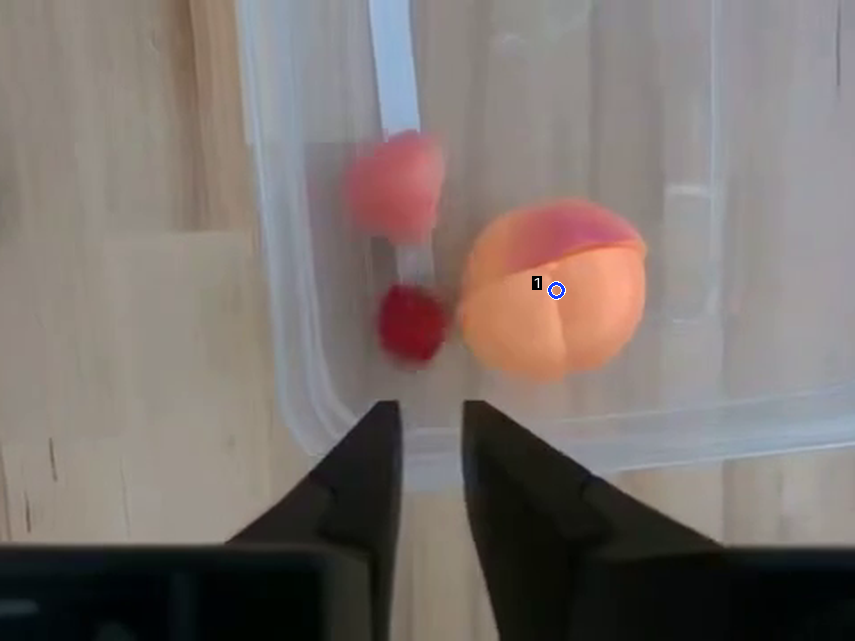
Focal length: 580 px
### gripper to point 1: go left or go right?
Pretty sure it's right.

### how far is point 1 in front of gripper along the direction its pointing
About 5.2 cm.

